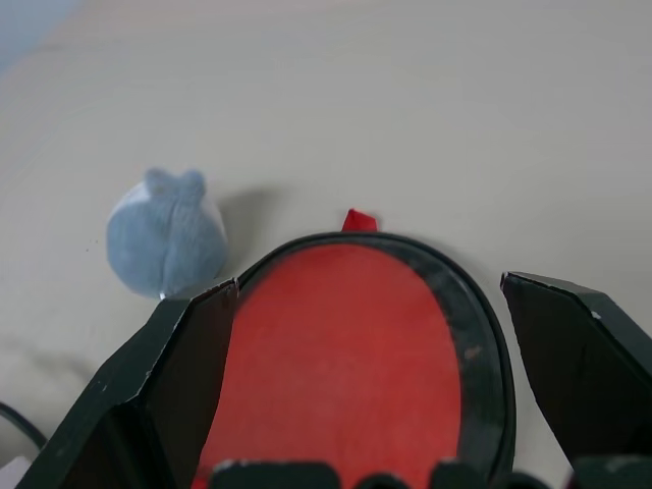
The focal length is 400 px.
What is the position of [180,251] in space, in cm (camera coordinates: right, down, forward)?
(-9.2, 0.4, 26.6)

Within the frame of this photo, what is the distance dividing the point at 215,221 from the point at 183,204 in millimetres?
26

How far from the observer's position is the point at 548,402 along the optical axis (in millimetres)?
82

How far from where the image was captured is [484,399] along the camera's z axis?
19.4 centimetres

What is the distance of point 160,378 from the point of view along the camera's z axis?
0.204ft

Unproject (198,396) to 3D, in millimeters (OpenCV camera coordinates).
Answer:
(-23, 28, 75)

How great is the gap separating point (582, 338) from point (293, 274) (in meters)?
0.198

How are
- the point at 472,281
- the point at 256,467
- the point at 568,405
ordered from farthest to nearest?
the point at 472,281 → the point at 568,405 → the point at 256,467

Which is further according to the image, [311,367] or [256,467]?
[311,367]

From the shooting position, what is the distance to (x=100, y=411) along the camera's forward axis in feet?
0.186

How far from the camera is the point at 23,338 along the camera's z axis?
0.306 metres

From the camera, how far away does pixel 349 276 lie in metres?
0.249

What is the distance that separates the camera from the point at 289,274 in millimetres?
259

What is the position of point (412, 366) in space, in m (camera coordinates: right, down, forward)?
(0.048, 0.065, 0.213)

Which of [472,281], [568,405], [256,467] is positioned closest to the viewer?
[256,467]

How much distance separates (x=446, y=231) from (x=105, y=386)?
0.228 meters

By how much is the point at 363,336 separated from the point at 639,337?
16.9 centimetres

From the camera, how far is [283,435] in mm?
200

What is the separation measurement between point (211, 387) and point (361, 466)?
0.135 metres

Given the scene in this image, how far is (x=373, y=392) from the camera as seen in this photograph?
0.699 feet

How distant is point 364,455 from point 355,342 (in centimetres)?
5.9
